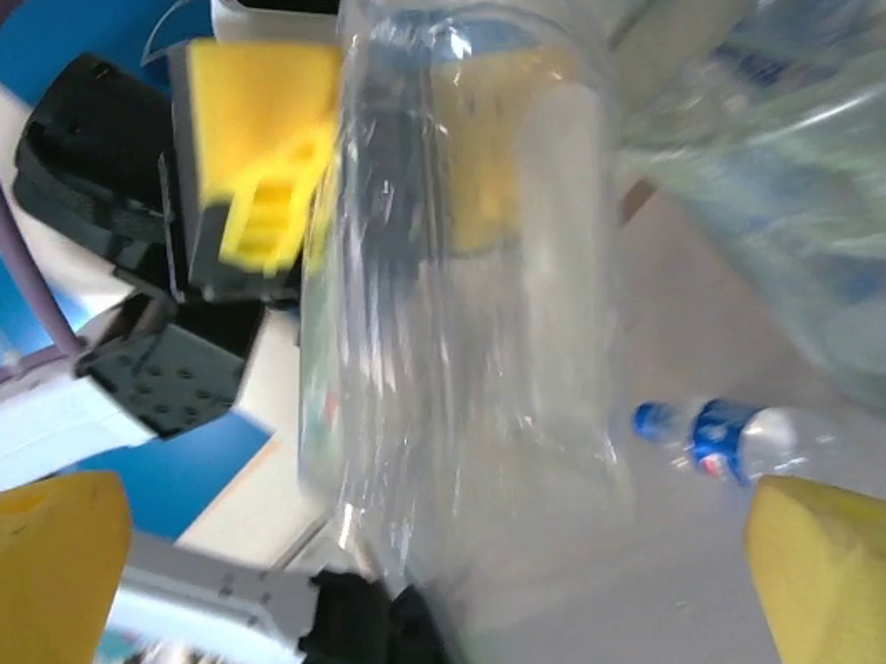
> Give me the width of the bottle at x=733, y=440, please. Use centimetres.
approx. 5.3 centimetres
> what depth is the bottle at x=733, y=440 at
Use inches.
approx. 17.1 inches
